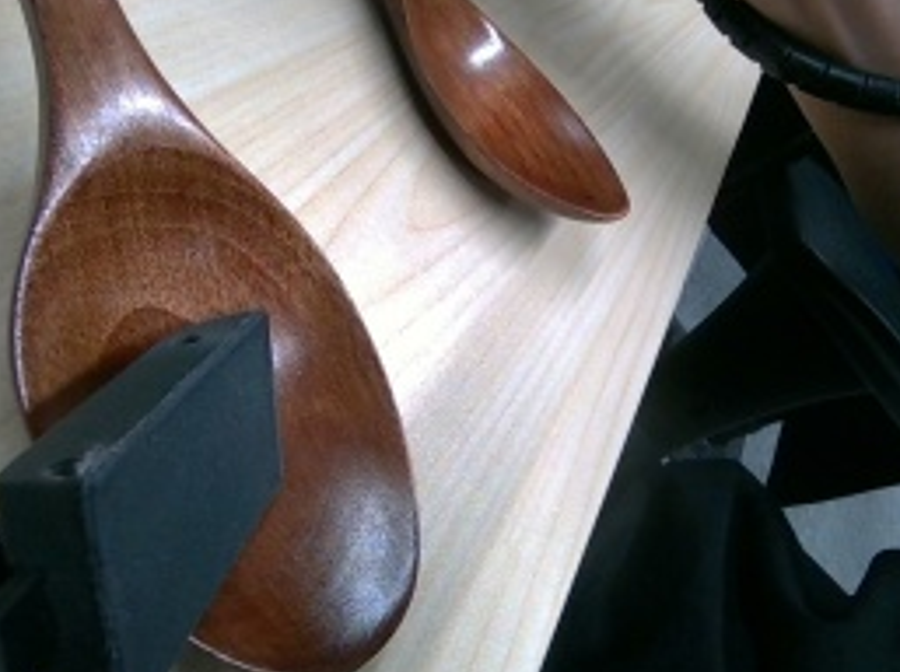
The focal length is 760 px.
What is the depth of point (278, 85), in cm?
13.4
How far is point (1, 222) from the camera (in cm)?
9.2
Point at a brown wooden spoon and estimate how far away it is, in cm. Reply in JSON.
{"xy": [169, 246], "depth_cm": 8.4}
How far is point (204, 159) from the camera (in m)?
0.087
